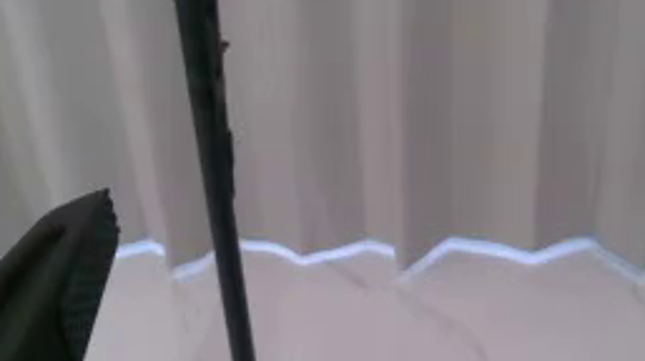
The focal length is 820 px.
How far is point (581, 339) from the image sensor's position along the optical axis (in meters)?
1.268

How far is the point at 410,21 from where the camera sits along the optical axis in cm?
130.8

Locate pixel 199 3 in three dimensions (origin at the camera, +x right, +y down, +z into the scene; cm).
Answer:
(-10.0, -14.5, 69.0)

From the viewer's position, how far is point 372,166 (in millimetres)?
1450

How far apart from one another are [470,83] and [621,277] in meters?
0.439

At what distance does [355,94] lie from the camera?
141.0 centimetres

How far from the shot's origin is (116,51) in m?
1.406

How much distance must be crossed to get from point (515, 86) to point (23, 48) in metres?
0.829

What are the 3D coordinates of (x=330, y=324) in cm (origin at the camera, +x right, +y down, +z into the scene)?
(1.6, 24.2, 134.2)

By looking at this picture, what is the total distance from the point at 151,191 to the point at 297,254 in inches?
11.42

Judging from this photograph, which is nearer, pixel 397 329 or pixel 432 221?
pixel 397 329

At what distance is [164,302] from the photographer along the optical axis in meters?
1.424

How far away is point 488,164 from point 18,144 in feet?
2.775

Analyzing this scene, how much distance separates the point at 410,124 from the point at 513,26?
0.752 ft

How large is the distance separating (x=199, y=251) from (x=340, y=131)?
1.153ft

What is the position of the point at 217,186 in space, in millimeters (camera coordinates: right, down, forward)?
(-87, 7, 697)

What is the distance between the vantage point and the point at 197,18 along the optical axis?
2.266ft

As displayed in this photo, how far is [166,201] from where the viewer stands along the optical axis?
1491 millimetres

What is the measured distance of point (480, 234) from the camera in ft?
4.930
